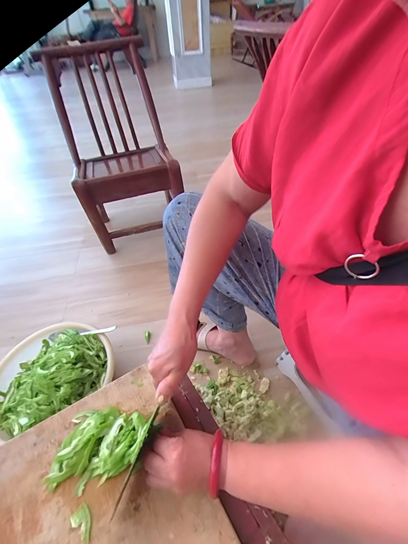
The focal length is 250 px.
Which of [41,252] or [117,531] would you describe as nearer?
[117,531]

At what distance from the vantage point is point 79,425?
39.0cm

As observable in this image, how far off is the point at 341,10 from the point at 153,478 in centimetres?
48.3

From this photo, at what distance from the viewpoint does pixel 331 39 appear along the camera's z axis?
0.17m

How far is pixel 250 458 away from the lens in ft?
0.98

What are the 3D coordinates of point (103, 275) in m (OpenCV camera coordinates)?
(-0.385, 0.012, 0.939)

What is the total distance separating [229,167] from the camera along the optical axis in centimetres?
33.4

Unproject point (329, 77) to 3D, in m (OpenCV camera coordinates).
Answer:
(0.092, -0.141, 0.179)

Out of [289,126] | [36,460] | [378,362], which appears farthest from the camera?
[36,460]

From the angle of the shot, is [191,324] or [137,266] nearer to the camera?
[191,324]

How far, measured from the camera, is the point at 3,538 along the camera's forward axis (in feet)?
1.03

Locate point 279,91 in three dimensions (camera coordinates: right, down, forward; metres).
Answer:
(0.071, -0.171, 0.232)

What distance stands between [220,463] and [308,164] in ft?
1.18

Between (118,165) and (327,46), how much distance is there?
3.193 ft

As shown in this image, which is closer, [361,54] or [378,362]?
[361,54]

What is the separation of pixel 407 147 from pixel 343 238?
6.8 centimetres

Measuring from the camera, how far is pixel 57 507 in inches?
13.10

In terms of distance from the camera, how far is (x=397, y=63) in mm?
152

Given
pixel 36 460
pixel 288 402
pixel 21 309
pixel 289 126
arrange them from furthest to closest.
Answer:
pixel 21 309 > pixel 288 402 > pixel 36 460 > pixel 289 126

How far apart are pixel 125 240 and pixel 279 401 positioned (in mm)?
800

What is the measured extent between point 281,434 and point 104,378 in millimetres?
435

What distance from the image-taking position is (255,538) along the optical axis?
12.61 inches

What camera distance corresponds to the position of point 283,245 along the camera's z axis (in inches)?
10.93
